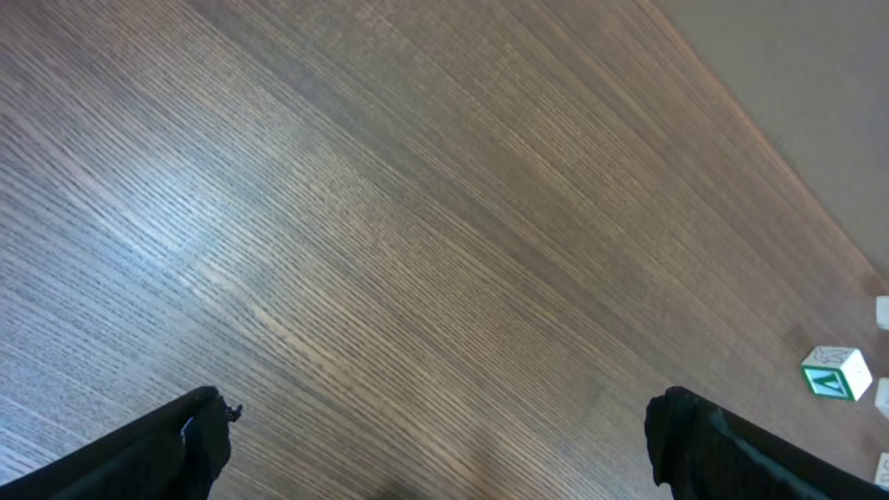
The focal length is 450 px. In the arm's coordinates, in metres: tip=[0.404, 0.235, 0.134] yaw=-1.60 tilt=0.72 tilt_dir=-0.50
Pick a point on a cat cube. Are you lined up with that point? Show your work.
Cat cube: pixel (835, 368)
Going straight down, the gripper lands at: (337, 362)
Error right in the image: about 0.373 m
Error up in the image: about -0.011 m
Image right, in the arm's axes = (cos(yaw), sin(yaw)) = (cos(-1.60), sin(-1.60)) = (-0.029, -1.000)
Image up, in the arm's axes = (-sin(yaw), cos(yaw)) = (1.000, -0.029)
Move = error right * image right + error up * image up = 0.373 * (-0.029, -1.000) + (-0.011) * (1.000, -0.029) = (-0.022, -0.373) m
Goal = tip + move = (0.404, 0.235) + (-0.022, -0.373) = (0.382, -0.138) m
Distance to move = sqrt((-0.022)^2 + (-0.373)^2) = 0.374 m
Lined up (within 0.02 m)? 0.374 >= 0.02, so no
